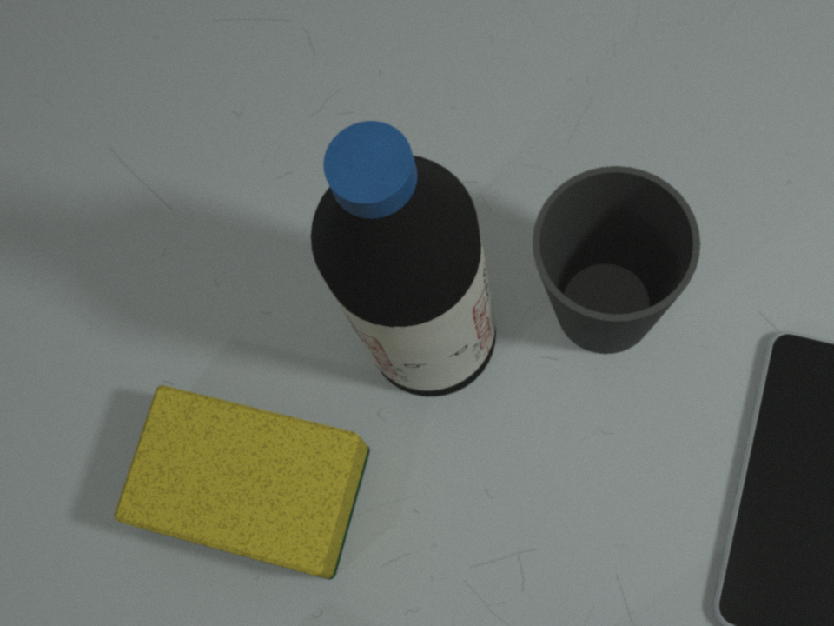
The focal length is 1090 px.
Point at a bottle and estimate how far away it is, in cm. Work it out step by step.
Pixel: (404, 261)
Edge pixels: (320, 272), (482, 245)
Apparent size = √((482 − 320)² + (272 − 245)²) = 164 px
Real size ≈ 6.3 cm
Depth = focal length × real size ÷ apparent size = 1090 × 6.3 ÷ 164 = 41.9 cm
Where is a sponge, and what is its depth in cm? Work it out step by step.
Pixel: (244, 481)
Edge pixels: (135, 449), (354, 509)
Apparent size = √((354 − 135)² + (509 − 449)²) = 227 px
Real size ≈ 10.8 cm
Depth = focal length × real size ÷ apparent size = 1090 × 10.8 ÷ 227 = 51.9 cm
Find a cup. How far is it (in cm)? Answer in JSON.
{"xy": [614, 255], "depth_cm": 54.5}
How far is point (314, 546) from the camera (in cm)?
49.8
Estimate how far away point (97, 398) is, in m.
0.570
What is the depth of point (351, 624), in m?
0.521
